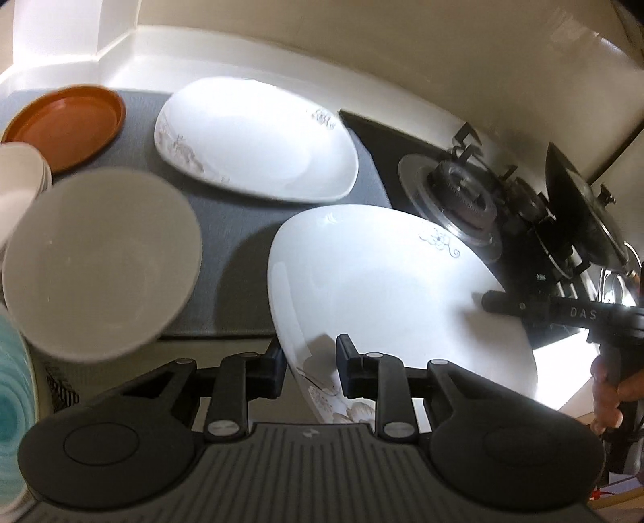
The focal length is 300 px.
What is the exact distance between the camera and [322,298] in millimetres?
182

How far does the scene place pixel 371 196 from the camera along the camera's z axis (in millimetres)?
300

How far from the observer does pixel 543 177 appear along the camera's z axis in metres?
0.732

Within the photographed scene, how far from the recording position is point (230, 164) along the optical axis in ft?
0.826

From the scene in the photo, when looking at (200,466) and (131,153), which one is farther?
(131,153)

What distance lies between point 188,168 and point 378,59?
40.9cm

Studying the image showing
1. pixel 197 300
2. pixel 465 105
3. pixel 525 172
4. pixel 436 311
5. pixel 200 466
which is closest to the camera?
pixel 200 466

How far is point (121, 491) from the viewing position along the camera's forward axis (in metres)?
0.033

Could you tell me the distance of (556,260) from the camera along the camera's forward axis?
1.675 feet

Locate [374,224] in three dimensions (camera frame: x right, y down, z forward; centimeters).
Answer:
(4.2, -3.4, 21.6)

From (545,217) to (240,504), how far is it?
771 millimetres

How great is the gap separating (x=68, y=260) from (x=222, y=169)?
0.489 ft

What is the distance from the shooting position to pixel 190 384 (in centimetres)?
8.2

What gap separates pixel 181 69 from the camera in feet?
1.109

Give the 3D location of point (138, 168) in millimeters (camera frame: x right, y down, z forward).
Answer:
(-155, -89, 214)

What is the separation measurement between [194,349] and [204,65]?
42.3cm

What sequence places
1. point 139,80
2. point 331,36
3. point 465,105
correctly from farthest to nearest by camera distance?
point 465,105 > point 331,36 > point 139,80

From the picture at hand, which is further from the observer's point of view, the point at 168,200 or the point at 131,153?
the point at 131,153

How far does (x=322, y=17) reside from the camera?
0.337 meters

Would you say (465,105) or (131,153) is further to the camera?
(465,105)

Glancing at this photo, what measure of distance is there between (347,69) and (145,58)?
1.088 feet

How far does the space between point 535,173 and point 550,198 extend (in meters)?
0.276

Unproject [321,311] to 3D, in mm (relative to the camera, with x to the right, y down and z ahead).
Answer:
(2, 24, 176)
